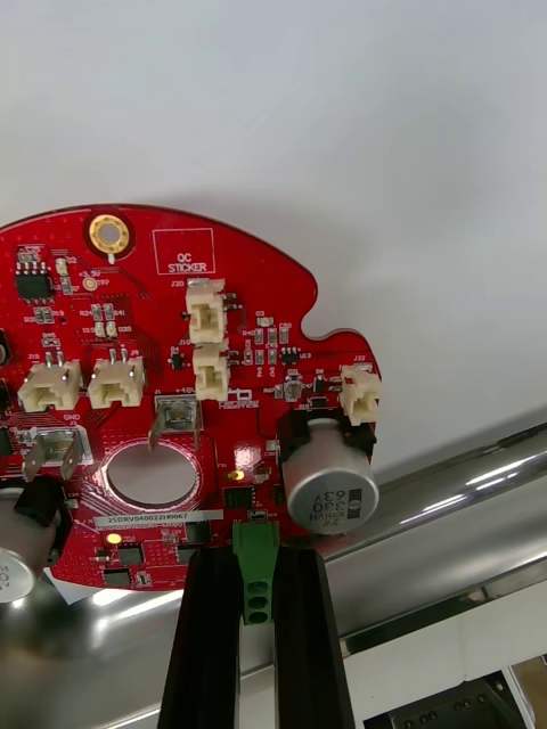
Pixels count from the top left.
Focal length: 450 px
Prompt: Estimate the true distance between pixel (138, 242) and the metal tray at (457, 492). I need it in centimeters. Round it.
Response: Around 12 cm

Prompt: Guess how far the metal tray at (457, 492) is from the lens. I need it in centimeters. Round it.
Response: Around 14 cm

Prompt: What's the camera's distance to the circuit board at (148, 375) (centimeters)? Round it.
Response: Around 10 cm

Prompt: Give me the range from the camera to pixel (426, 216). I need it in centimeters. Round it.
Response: Around 10 cm

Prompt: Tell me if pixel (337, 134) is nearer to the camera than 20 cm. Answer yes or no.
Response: Yes

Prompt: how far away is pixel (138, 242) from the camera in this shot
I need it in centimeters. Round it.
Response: Around 8 cm

